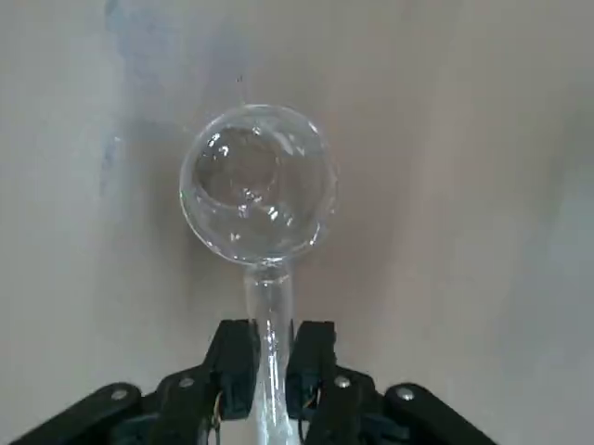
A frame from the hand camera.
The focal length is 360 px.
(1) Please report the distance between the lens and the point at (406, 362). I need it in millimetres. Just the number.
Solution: 348
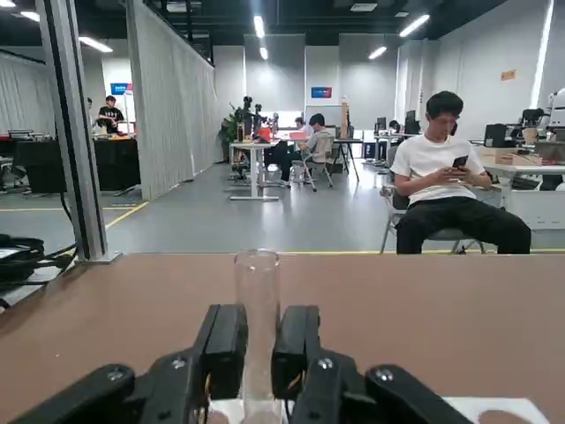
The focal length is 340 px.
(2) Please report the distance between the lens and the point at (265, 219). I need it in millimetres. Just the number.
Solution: 3749
